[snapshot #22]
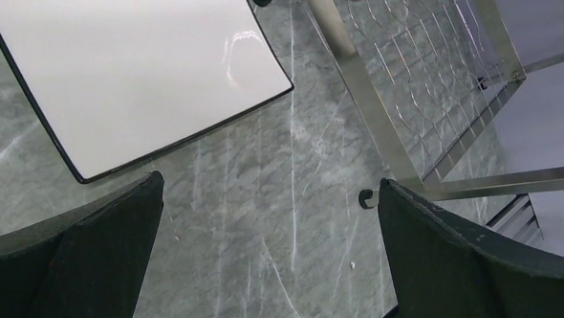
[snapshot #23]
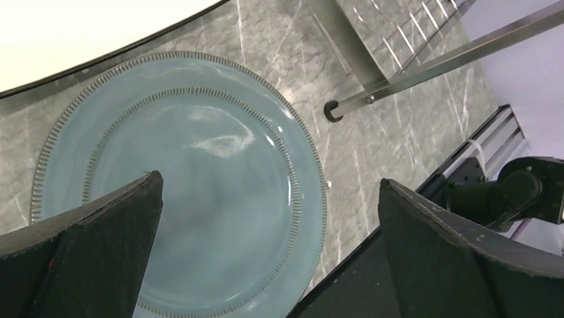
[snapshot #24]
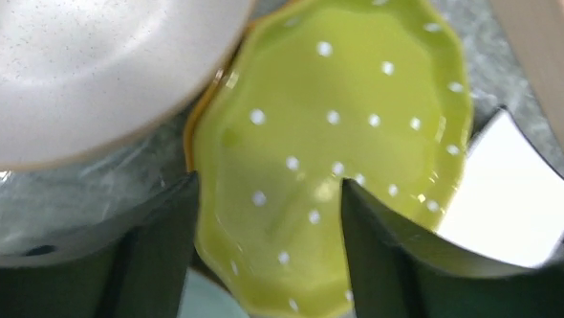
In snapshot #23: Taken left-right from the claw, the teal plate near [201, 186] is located 5.9 cm to the left.
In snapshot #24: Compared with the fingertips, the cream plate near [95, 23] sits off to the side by 7.4 cm to the left.
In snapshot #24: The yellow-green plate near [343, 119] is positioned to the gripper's right.
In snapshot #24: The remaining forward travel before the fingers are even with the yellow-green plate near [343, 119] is 6.4 cm.
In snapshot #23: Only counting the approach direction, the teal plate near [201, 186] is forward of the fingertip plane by 7.3 cm.
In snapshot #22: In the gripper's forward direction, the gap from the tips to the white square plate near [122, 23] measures 18.8 cm.
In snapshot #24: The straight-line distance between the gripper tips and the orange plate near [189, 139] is 4.8 cm.
